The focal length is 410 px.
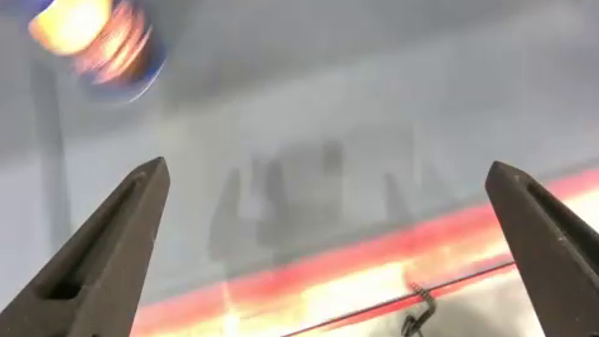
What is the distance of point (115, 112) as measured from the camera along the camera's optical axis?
1.059 feet

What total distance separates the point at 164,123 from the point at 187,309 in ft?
0.459

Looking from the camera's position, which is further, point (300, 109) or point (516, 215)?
point (300, 109)

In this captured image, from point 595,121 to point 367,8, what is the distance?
18.9 cm

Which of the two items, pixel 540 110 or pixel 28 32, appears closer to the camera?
pixel 540 110

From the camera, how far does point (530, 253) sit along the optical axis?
10.4 cm

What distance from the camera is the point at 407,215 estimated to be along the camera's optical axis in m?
0.275

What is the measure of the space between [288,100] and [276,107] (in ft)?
0.034

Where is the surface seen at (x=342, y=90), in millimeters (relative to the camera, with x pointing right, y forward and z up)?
(33, 317, 58)

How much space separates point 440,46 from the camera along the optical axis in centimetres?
32.7

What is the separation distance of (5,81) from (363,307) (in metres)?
0.334

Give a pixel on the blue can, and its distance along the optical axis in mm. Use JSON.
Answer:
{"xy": [86, 22], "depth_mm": 254}

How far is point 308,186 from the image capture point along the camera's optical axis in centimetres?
28.8

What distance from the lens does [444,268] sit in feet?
0.907

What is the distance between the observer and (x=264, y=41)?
0.338 meters

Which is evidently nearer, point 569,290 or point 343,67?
point 569,290

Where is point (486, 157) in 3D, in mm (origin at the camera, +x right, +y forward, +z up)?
(130, 288, 7)

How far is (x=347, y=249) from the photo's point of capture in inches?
10.60
